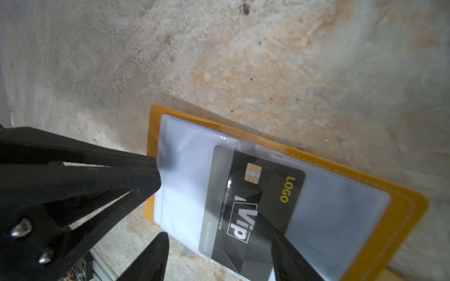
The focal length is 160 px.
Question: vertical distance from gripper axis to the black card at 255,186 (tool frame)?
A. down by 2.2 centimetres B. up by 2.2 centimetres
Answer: B.

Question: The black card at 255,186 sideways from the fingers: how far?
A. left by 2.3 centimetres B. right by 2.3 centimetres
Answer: B.

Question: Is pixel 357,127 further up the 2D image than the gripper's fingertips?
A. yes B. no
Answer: A.

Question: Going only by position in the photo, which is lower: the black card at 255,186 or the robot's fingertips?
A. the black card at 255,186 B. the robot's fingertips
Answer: B.

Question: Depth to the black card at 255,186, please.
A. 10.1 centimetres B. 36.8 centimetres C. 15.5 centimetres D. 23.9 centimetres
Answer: A.

